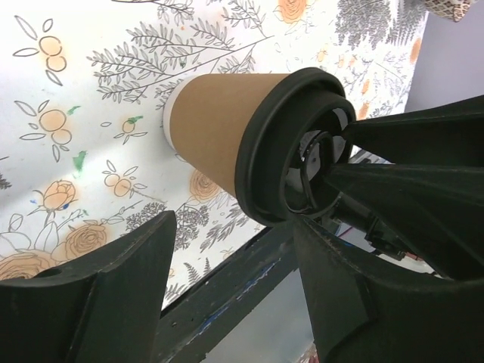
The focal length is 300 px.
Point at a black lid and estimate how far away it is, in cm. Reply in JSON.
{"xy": [293, 130], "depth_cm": 13.2}
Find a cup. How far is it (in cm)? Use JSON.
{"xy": [259, 132], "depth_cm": 13.3}
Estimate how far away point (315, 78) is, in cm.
14.4
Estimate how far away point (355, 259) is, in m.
0.086
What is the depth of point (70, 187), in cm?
17.6
